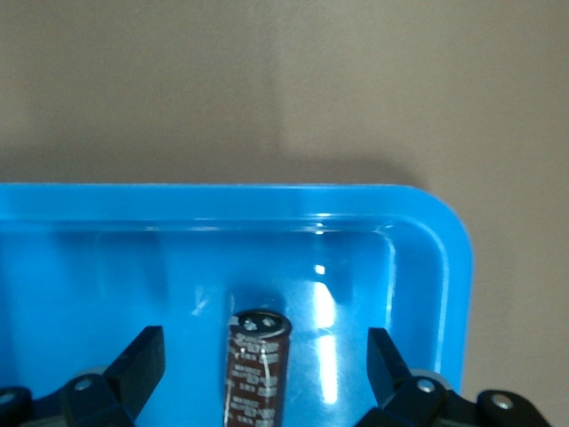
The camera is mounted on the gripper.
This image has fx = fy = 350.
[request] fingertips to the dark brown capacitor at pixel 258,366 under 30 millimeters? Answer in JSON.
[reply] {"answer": true}
